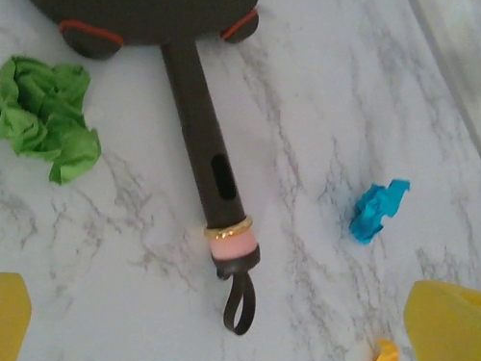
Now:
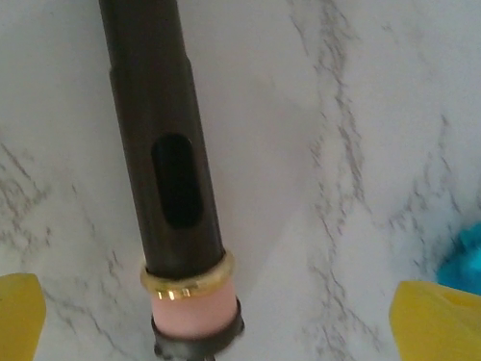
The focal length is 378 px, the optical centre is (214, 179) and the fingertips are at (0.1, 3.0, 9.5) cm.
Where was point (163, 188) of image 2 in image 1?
[216, 181]
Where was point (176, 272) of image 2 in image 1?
[225, 224]
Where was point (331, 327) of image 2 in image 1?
[300, 266]
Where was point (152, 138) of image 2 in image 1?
[210, 156]
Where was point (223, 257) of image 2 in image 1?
[244, 217]
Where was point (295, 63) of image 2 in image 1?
[257, 118]
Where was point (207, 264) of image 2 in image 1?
[240, 219]
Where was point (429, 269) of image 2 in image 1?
[345, 226]
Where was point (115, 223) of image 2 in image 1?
[183, 211]
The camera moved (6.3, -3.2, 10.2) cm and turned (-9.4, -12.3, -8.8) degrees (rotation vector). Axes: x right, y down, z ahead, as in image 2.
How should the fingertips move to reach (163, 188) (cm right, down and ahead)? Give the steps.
Same point in image 1: (216, 181)
Lens distortion: small
Corrected for the turn = (216, 181) rotated by (9.4, 12.3, 8.8) degrees = (303, 124)
Parallax in x = 303 - 163 = 140 px
Pixels from centre = 303 - 214 = 89 px
Depth = (focal length * move right - pixels from centre * move ahead) / parallax = (378 * 6.3 - 89 * 10.2) / 140 = (2381.4 - 907.8) / 140 = 1473.6 / 140 = 10.5 cm
Right of the camera = (x - centre x) * depth / focal length = (163 - 214) * 10.5 / 378 = -1.4 cm
Down from the camera = (y - centre y) * depth / focal length = (188 - 179) * 10.5 / 378 = 0.2 cm
From the fingertips = (right, down, depth) - fingertips = (-1.4, 0.2, 10.5) - (0.1, 3.0, 9.5) = (-1.5, -2.8, 1.0) cm
Between the fingers? no
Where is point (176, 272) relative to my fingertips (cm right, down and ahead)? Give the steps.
Same point in image 1: (225, 224)
Lens distortion: small
Corrected for the turn = (225, 224) rotated by (9.4, 12.3, 8.8) degrees = (305, 170)
Parallax in x = 305 - 176 = 129 px
Pixels from centre = 305 - 214 = 91 px
Depth = (focal length * move right - pixels from centre * move ahead) / parallax = (378 * 6.3 - 91 * 10.2) / 129 = (2381.4 - 928.2) / 129 = 1453.2 / 129 = 11.3 cm
Right of the camera = (x - centre x) * depth / focal length = (176 - 214) * 11.3 / 378 = -1.1 cm
Down from the camera = (y - centre y) * depth / focal length = (272 - 179) * 11.3 / 378 = 2.8 cm
From the fingertips = (right, down, depth) - fingertips = (-1.1, 2.8, 11.3) - (0.1, 3.0, 9.5) = (-1.2, -0.2, 1.8) cm
Between the fingers? no
